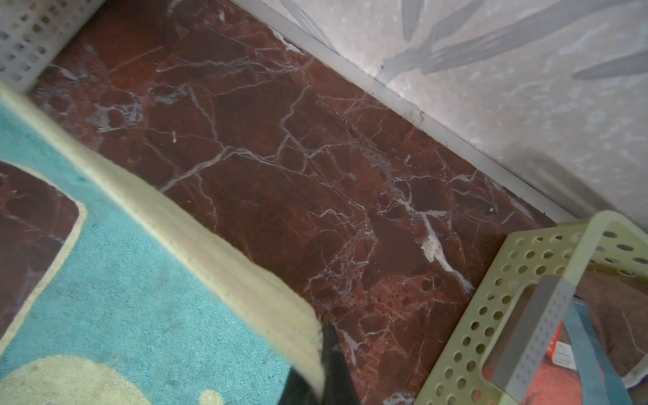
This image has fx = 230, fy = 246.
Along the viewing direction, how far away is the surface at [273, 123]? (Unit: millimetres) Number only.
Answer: 240
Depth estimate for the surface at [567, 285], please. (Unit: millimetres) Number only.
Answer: 151
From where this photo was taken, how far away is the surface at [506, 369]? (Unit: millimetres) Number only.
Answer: 144
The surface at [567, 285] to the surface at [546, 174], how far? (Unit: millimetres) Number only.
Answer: 162
